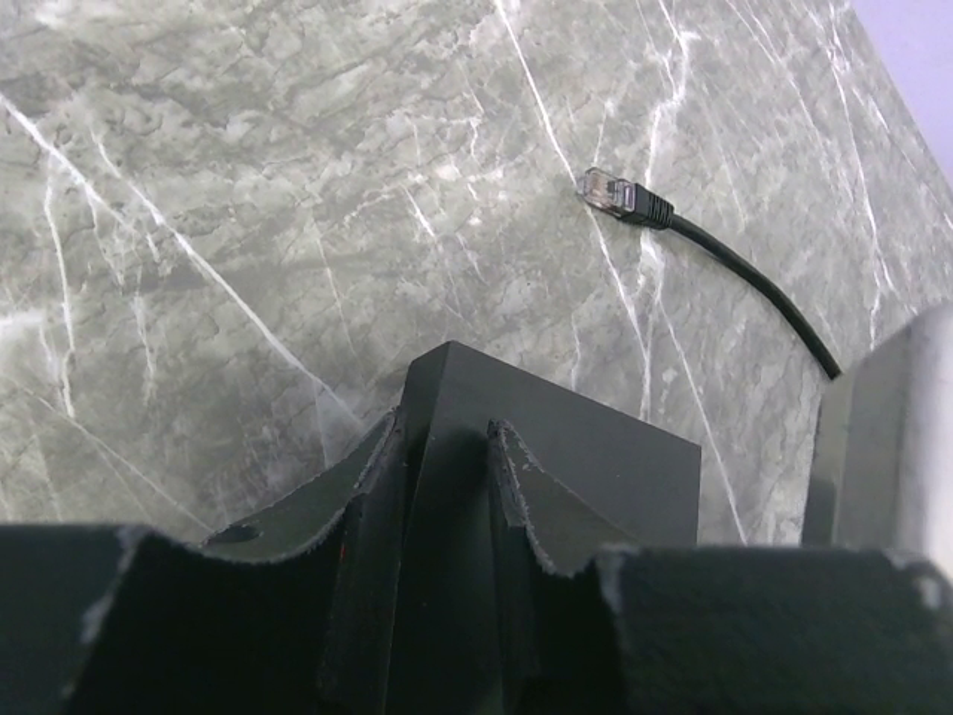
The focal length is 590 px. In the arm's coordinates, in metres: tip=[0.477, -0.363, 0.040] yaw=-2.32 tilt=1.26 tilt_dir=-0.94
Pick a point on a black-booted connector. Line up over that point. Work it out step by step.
Black-booted connector: pixel (623, 200)
Spot straight below the gripper: (451, 430)
Error right in the image: about 0.082 m
Error up in the image: about 0.106 m
Image right, in the arm's axes = (cos(yaw), sin(yaw)) = (cos(-2.32), sin(-2.32)) = (-0.681, -0.732)
Image up, in the arm's axes = (-sin(yaw), cos(yaw)) = (0.732, -0.681)
Move = error right * image right + error up * image up = 0.082 * (-0.681, -0.732) + 0.106 * (0.732, -0.681) = (0.022, -0.132) m
Goal = tip + move = (0.477, -0.363) + (0.022, -0.132) = (0.499, -0.495) m
Length of the move = sqrt(0.022^2 + (-0.132)^2) = 0.134 m
Lined up before moving (within 0.02 m)? 0.134 >= 0.02, so no
